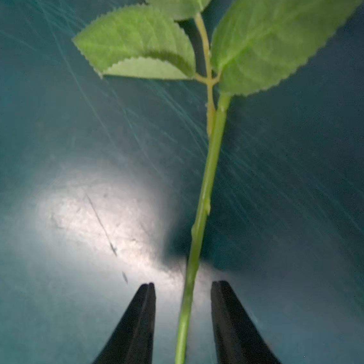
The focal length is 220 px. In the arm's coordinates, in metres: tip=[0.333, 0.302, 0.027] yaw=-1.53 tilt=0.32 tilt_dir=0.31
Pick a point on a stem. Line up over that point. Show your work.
Stem: pixel (200, 220)
Spot straight below the gripper: (182, 280)
Offset right in the image ~ 0.008 m
Offset up in the image ~ 0.031 m
Image right, in the arm's axes = (cos(yaw), sin(yaw)) = (cos(-1.53), sin(-1.53)) = (0.041, -0.999)
Image up, in the arm's axes = (-sin(yaw), cos(yaw)) = (0.999, 0.041)
Move = offset right * image right + offset up * image up = 0.008 * (0.041, -0.999) + 0.031 * (0.999, 0.041) = (0.031, -0.007) m
Goal = tip + move = (0.333, 0.302) + (0.031, -0.007) = (0.364, 0.295) m
Length of the move = sqrt(0.031**2 + (-0.007)**2) = 0.032 m
Lined up before moving (within 0.02 m)? 0.032 >= 0.02, so no
